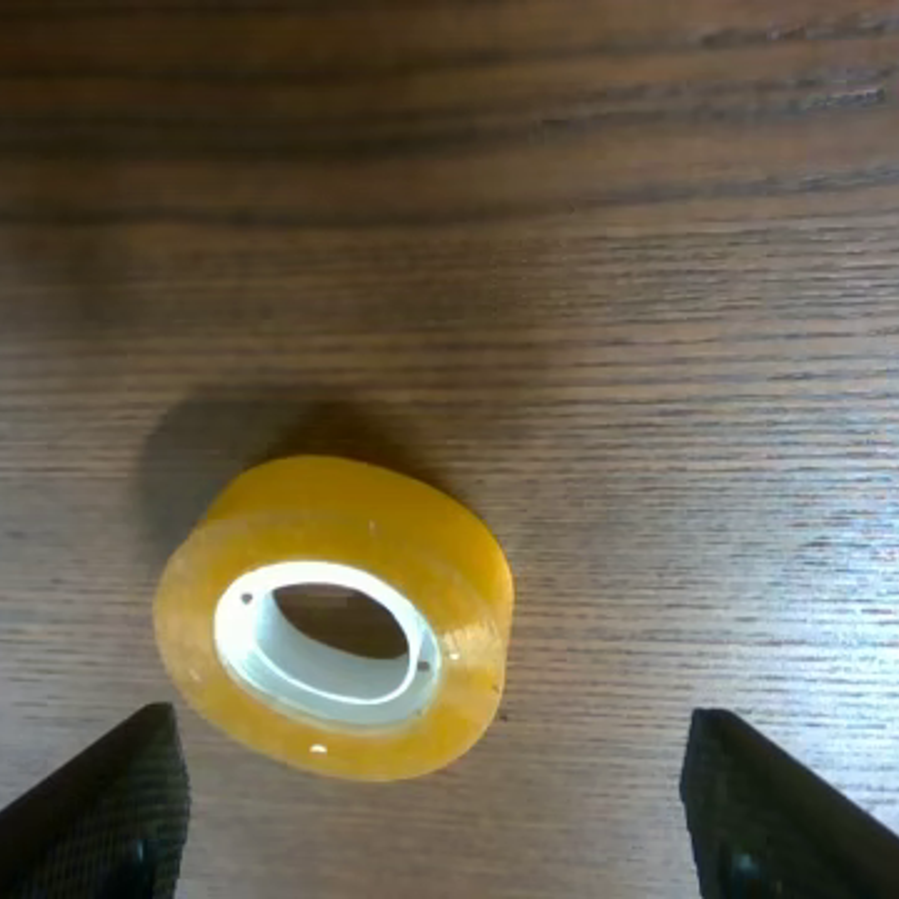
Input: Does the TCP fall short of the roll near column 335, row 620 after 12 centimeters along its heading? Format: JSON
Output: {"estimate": false}
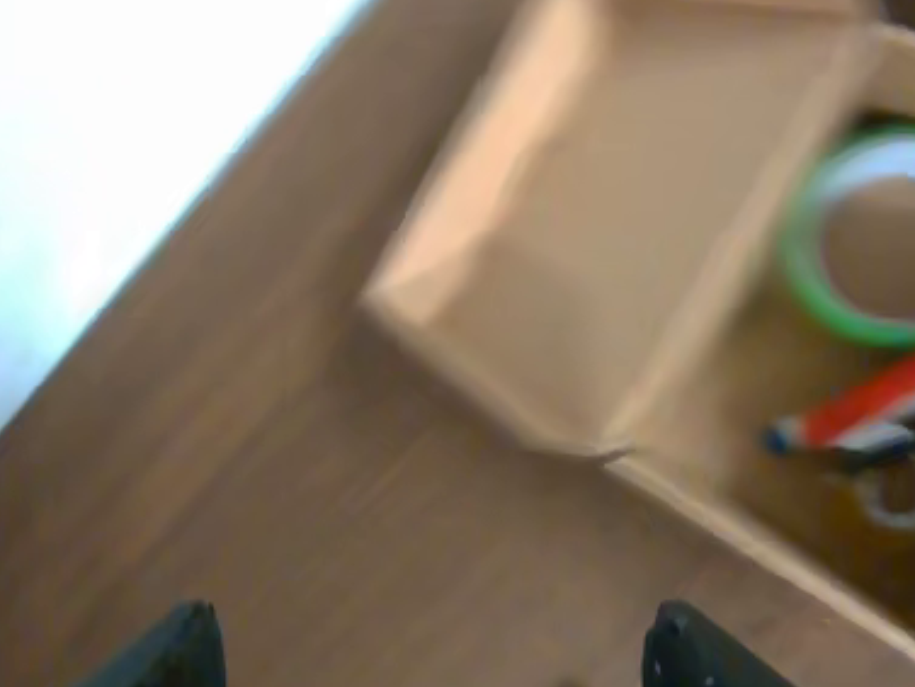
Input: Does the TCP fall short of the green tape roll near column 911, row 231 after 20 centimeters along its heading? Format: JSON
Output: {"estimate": true}
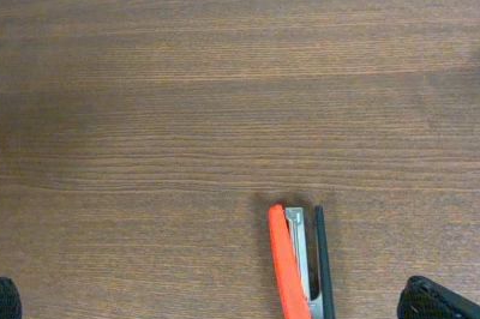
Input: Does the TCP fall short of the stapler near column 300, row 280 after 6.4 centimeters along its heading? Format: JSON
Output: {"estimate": true}
